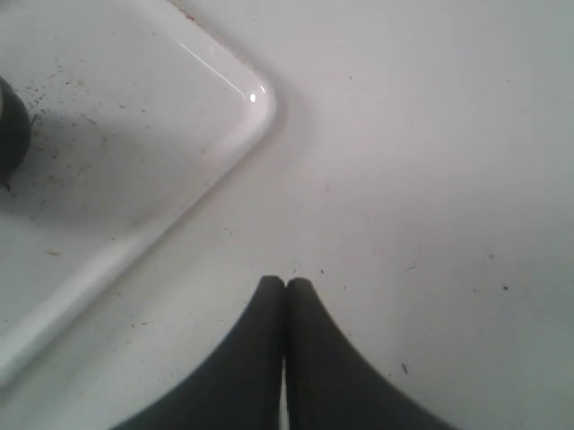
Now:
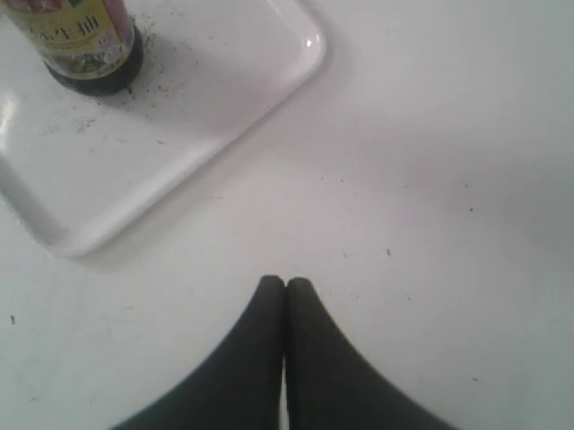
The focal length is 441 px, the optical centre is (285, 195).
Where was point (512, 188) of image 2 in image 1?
[551, 253]
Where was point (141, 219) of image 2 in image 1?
[22, 375]
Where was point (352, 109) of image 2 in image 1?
[320, 175]
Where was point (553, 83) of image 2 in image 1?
[568, 113]
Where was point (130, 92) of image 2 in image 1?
[8, 189]
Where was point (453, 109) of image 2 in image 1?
[451, 159]
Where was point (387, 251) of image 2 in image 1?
[401, 369]
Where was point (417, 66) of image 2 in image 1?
[395, 112]
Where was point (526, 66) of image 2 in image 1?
[529, 97]
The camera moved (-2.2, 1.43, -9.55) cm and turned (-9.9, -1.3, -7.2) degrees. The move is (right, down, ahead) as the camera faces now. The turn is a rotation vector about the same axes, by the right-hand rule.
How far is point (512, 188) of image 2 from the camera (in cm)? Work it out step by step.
Same point in image 1: (551, 253)
Lens distortion: small
Corrected for the turn = (551, 253) rotated by (9.9, 1.3, 7.2) degrees = (556, 210)
Parallax in x = 556 - 512 = 44 px
Pixels from centre = 556 - 285 = 271 px
Depth = (focal length × move right - pixels from centre × move ahead) / parallax = (441 × (-2.2) - 271 × (-9.55)) / 44 = (-970.2 - (-2588.05)) / 44 = 1617.85 / 44 = 36.8 cm
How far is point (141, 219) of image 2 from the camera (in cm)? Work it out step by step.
Same point in image 1: (22, 375)
Lens distortion: small
Corrected for the turn = (22, 375) rotated by (9.9, 1.3, 7.2) degrees = (32, 259)
Parallax in x = 32 - 141 = -109 px
Pixels from centre = 32 - 285 = -253 px
Depth = (focal length × move right - pixels from centre × move ahead) / parallax = (441 × (-2.2) - (-253) × (-9.55)) / (-109) = (-970.2 - 2416.15) / (-109) = -3386.35 / (-109) = 31.1 cm
